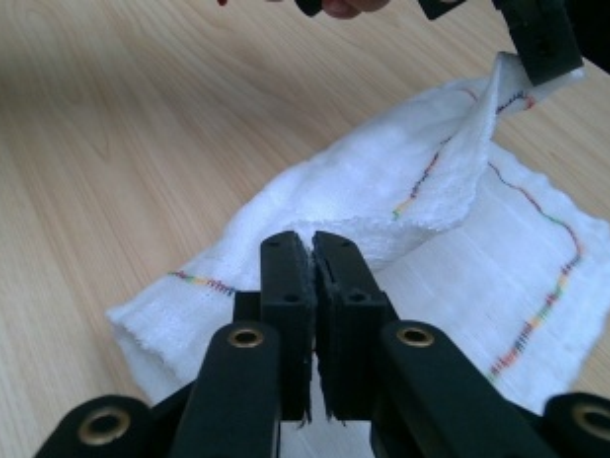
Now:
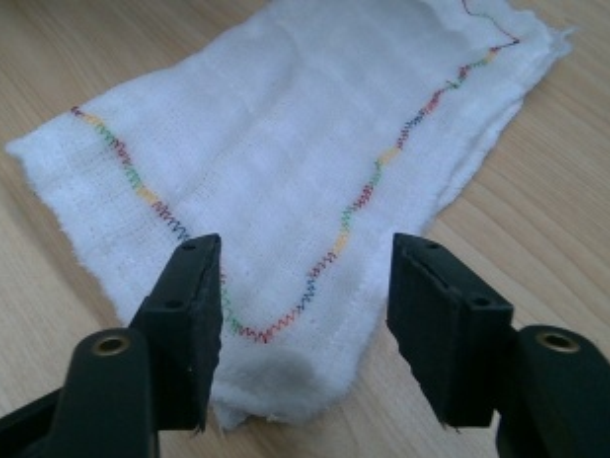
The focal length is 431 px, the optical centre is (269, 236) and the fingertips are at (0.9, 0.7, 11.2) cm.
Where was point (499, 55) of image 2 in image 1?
[579, 272]
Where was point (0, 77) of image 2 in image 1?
[116, 250]
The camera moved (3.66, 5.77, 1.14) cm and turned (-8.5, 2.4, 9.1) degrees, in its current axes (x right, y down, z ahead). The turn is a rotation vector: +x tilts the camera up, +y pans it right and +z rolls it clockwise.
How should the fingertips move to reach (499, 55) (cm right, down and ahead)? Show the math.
Match in image 1: (579, 272)
Lens distortion: small
Without the rotation = (579, 272) rotated by (8.5, -2.4, -9.1) degrees = (551, 161)
Disparity in y = 161 - 55 = 106 px
Pixels from centre = 161 - 236 = -75 px
Depth = (focal length * move down - pixels from centre * move ahead) / disparity = (431 * 5.77 - (-75) * 1.14) / 106 = (2486.87 - (-85.5)) / 106 = 2572.37 / 106 = 24.3 cm
Right of the camera: about 13.1 cm
Down from the camera: about -10.3 cm
Offset = (right, down, depth) - fingertips = (13.1, -10.3, 24.3) - (0.9, 0.7, 11.2) = (12.2, -11.0, 13.1) cm
Is that point where the fingertips would close? no
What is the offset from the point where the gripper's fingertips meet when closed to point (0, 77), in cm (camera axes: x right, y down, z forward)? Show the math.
Match in image 1: (116, 250)
Lens distortion: small
Without the rotation = (116, 250) rotated by (8.5, -2.4, -9.1) degrees = (94, 212)
Disparity in y = 212 - 77 = 135 px
Pixels from centre = 212 - 236 = -24 px
Depth = (focal length * move down - pixels from centre * move ahead) / disparity = (431 * 5.77 - (-24) * 1.14) / 135 = (2486.87 - (-27.36)) / 135 = 2514.23 / 135 = 18.6 cm
Right of the camera: about -11.7 cm
Down from the camera: about -7.0 cm
Offset = (right, down, depth) - fingertips = (-11.7, -7.0, 18.6) - (0.9, 0.7, 11.2) = (-12.6, -7.7, 7.4) cm
Is that point where the fingertips would close? no
